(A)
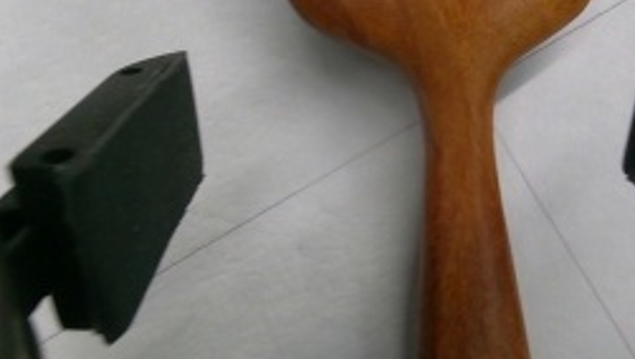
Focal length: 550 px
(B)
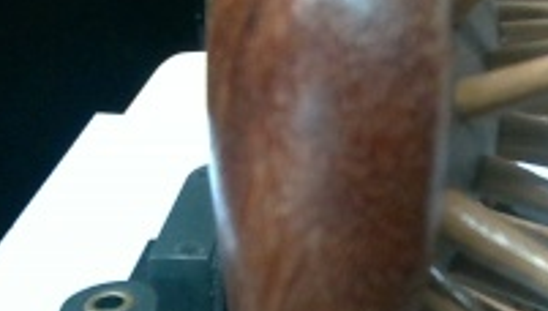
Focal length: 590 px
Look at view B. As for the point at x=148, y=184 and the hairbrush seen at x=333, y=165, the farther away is the point at x=148, y=184.
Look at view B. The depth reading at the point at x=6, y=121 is 120 cm.
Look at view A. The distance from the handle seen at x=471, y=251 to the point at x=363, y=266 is 4 cm.
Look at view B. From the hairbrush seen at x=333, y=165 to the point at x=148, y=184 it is 40 cm.
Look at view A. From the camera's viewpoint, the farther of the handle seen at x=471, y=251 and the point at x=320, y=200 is the point at x=320, y=200.
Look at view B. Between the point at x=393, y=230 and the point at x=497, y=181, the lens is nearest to the point at x=393, y=230.
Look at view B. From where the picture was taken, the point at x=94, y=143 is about 52 cm away.
